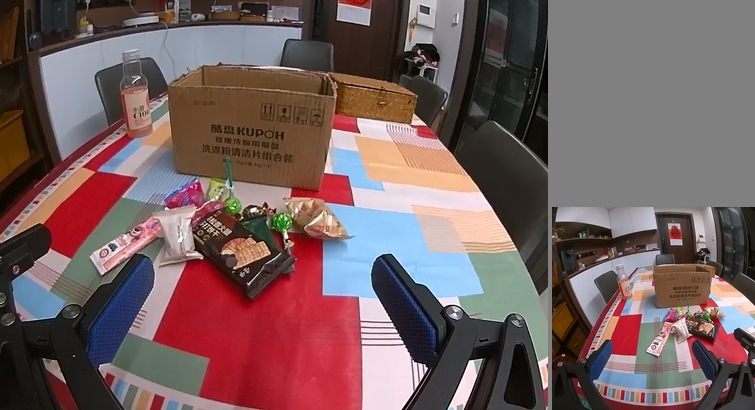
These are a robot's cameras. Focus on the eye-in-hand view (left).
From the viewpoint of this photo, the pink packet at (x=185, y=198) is 12.9 in away.
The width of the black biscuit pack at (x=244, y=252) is 2.1 in.
